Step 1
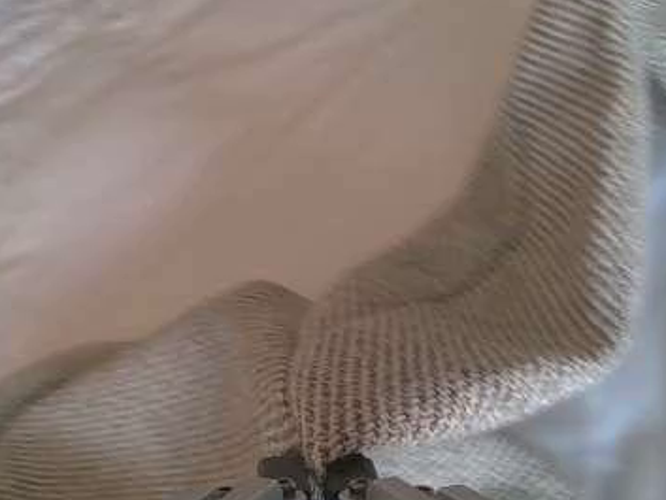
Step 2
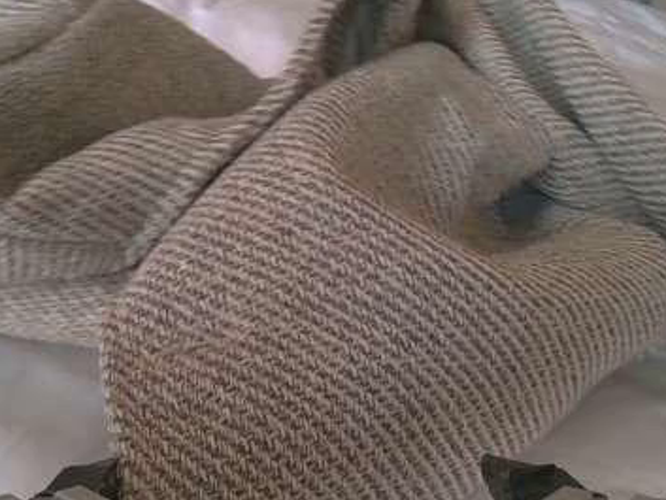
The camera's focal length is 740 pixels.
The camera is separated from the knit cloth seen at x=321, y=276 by 23.4 cm.
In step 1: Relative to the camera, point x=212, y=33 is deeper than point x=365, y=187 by 26.6 cm.
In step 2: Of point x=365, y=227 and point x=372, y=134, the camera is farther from point x=372, y=134.
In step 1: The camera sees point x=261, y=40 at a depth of 72.1 cm.
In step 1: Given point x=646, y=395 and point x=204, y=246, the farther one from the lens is point x=204, y=246.
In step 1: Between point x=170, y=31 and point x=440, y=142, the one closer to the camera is point x=440, y=142.
